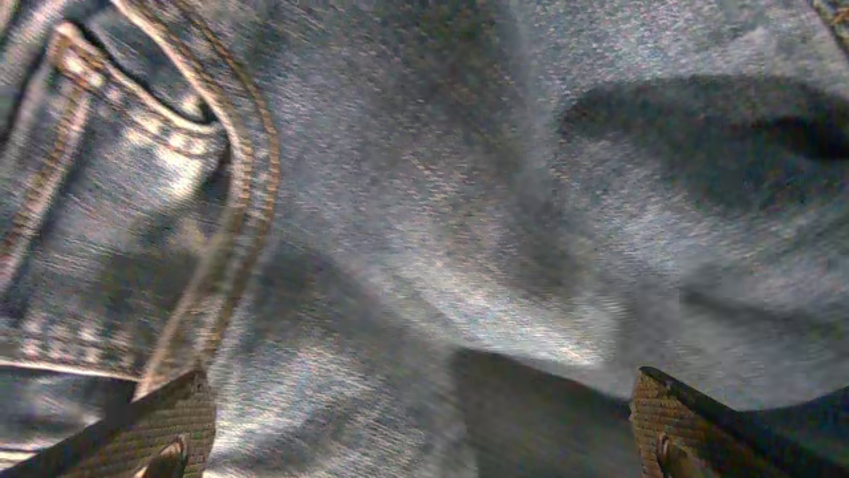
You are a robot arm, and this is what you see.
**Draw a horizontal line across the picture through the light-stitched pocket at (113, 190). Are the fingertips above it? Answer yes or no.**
no

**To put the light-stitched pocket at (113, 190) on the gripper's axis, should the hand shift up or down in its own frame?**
up

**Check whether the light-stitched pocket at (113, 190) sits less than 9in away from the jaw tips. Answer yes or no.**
yes

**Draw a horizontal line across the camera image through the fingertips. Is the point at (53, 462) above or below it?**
below

